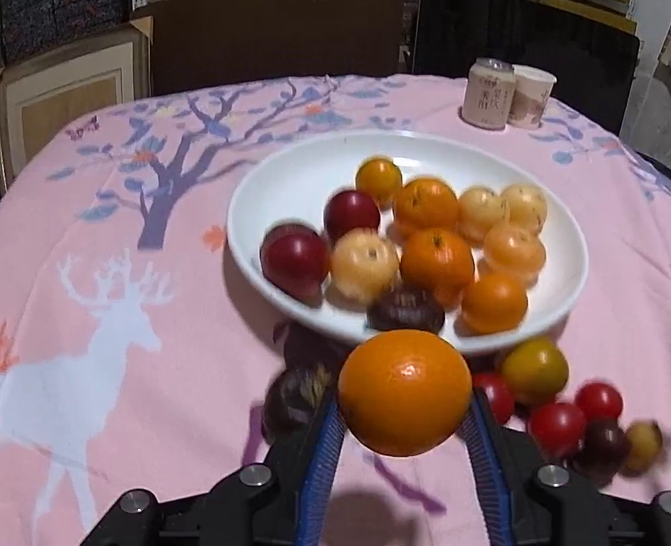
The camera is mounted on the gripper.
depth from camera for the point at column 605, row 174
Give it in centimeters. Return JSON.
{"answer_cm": 41.2}

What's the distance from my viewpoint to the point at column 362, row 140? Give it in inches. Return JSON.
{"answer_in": 14.6}

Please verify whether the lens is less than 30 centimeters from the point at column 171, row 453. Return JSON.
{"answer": true}

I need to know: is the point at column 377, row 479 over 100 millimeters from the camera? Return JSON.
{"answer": true}

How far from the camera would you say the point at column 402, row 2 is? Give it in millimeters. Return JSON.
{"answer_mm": 1141}

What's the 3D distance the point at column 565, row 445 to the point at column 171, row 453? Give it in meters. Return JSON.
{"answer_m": 0.195}

